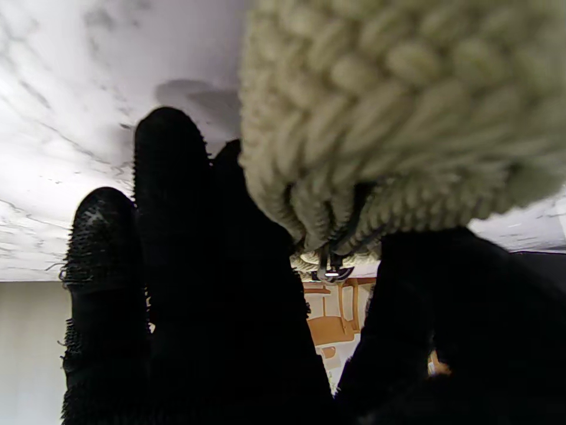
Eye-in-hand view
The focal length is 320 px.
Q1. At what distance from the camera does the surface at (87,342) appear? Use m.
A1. 0.096 m

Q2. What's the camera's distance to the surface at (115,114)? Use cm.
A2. 8.2 cm

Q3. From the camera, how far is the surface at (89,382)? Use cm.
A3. 9.0 cm

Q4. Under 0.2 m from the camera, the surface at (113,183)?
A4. yes

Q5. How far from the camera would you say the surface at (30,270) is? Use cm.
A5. 31.4 cm

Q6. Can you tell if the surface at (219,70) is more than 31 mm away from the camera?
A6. yes

